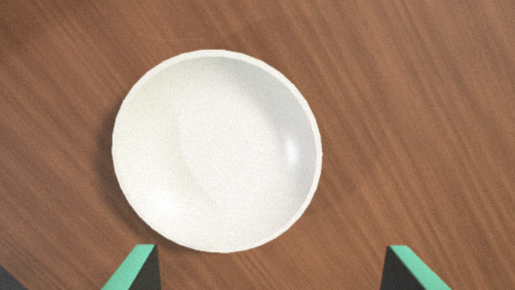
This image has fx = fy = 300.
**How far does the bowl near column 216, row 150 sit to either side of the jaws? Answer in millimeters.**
left 29

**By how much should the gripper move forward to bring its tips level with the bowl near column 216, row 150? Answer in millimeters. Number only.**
101

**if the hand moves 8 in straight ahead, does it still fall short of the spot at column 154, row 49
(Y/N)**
N.

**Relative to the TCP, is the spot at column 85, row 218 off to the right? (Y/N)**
N.

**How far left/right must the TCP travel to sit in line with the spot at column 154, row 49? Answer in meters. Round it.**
left 0.06

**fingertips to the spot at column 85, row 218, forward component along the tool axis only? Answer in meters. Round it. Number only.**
0.11

